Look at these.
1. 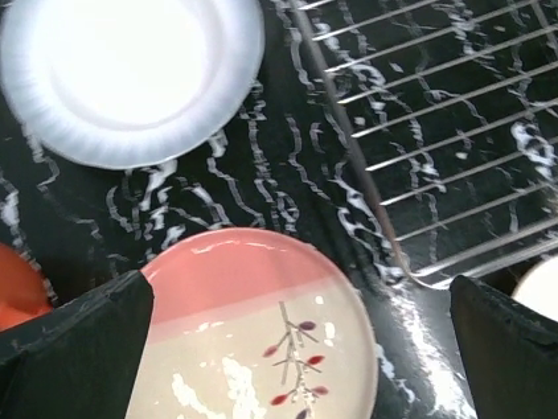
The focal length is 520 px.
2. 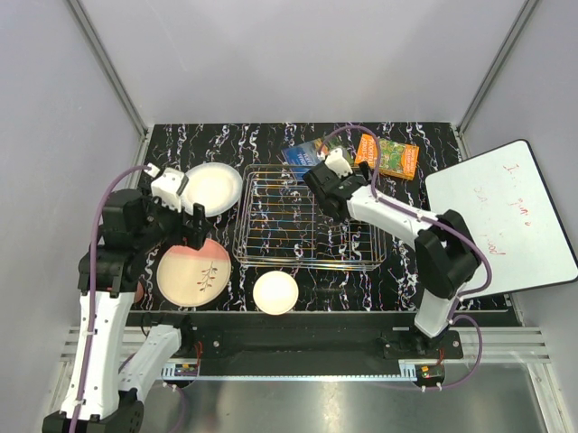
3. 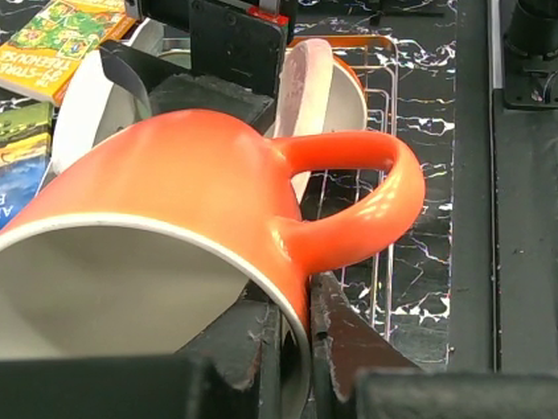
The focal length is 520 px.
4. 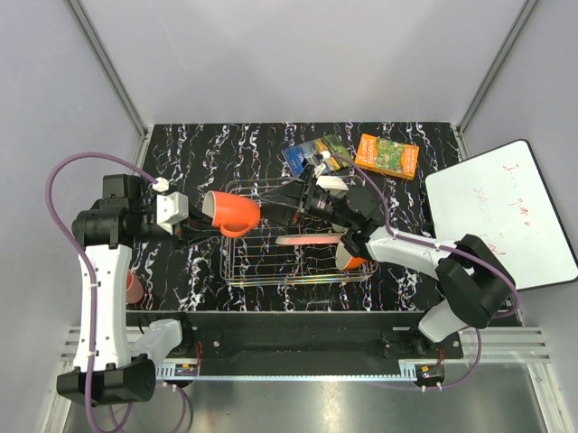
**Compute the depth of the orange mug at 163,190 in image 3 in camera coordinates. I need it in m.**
0.108

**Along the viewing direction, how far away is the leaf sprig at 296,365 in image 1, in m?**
0.391

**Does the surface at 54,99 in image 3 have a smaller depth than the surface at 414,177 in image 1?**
No

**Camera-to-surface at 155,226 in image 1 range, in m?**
0.425

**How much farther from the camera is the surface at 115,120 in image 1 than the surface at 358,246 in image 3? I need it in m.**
0.306

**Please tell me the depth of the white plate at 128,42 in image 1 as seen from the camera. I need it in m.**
0.444

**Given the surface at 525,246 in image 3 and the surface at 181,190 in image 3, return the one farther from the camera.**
surface at 525,246 in image 3

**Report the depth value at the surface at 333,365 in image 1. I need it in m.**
0.390

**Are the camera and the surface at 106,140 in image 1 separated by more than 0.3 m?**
Yes

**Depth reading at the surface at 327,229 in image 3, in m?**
0.118

